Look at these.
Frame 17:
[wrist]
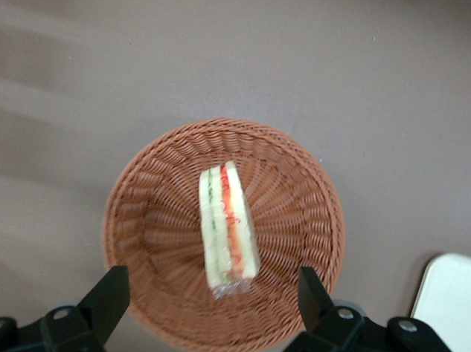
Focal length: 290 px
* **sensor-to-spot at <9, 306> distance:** 15.7 inches.
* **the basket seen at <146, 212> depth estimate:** 15.2 inches.
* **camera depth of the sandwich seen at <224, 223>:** 11.9 inches.
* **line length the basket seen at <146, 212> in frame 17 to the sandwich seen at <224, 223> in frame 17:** 5.4 inches.
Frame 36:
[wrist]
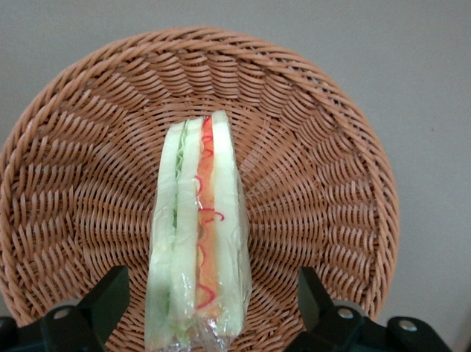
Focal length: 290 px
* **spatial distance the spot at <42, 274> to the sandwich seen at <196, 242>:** 6.1 inches.
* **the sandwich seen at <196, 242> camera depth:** 6.0 inches.
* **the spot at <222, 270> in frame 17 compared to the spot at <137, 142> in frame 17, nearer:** The spot at <222, 270> in frame 17.
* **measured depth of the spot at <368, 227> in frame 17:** 15.9 inches.
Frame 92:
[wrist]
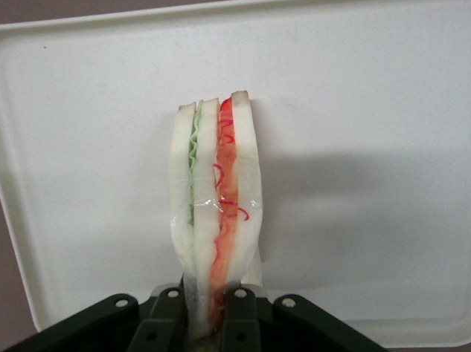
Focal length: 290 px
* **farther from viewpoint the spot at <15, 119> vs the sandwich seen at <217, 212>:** The spot at <15, 119>.
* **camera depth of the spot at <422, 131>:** 8.0 inches.
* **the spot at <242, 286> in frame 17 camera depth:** 11.0 inches.
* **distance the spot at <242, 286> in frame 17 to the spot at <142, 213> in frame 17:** 6.9 inches.
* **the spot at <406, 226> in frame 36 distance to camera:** 10.5 inches.
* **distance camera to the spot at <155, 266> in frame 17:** 15.2 inches.
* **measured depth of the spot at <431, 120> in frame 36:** 10.0 inches.
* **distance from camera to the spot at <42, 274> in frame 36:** 8.8 inches.
